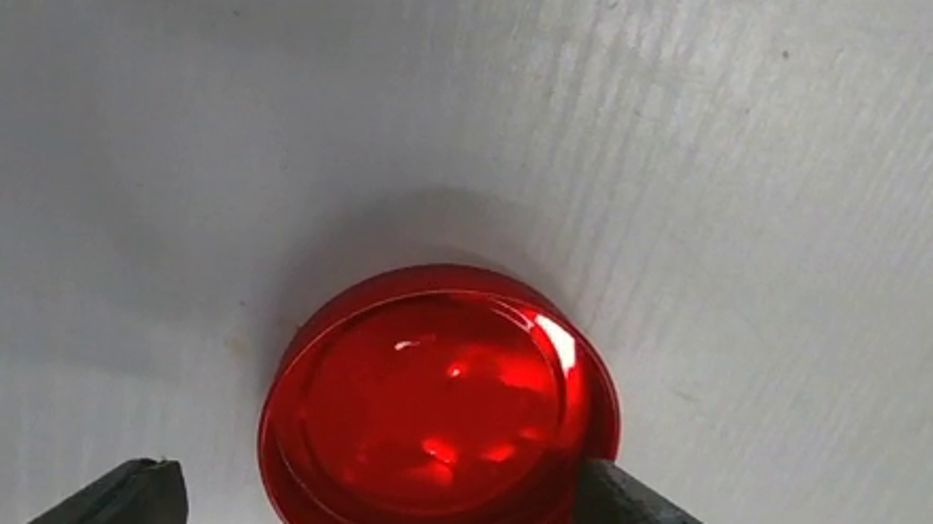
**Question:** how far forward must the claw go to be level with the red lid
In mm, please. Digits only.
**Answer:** 22

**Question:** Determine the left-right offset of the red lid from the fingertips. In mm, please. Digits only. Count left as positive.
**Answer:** -12

